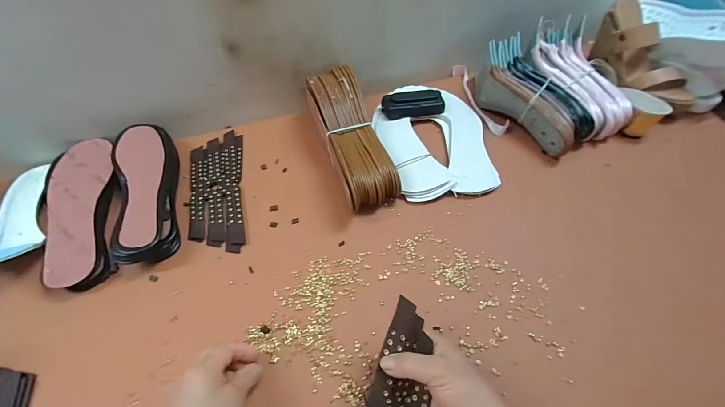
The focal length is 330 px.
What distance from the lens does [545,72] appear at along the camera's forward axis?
56.0 cm

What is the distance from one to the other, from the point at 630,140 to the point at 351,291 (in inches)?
21.06

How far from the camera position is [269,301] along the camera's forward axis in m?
0.402

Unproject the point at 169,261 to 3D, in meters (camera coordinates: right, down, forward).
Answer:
(-0.251, 0.075, 0.430)

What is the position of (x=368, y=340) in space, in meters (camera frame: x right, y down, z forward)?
(0.007, 0.156, 0.378)

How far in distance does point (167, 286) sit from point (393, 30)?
634 mm

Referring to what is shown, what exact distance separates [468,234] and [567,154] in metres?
0.246

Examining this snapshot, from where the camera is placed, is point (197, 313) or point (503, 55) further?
point (503, 55)

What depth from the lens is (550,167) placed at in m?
0.535

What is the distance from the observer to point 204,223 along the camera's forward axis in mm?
458

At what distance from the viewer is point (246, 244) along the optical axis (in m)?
0.446

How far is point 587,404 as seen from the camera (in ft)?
1.155

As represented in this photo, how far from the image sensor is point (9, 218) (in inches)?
17.65

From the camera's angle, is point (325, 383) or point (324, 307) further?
point (324, 307)

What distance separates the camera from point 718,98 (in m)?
0.626

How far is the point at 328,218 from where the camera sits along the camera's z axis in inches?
18.64

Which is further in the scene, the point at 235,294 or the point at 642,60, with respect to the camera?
the point at 642,60

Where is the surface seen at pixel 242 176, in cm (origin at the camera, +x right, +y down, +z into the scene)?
(-18.6, -4.2, 51.1)

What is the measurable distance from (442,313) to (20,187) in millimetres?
604

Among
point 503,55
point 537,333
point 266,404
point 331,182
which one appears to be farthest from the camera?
point 503,55

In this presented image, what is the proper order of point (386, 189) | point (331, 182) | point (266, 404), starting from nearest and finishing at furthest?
point (266, 404) → point (386, 189) → point (331, 182)

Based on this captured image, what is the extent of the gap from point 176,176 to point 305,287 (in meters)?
0.267

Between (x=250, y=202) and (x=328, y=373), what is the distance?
0.257 meters
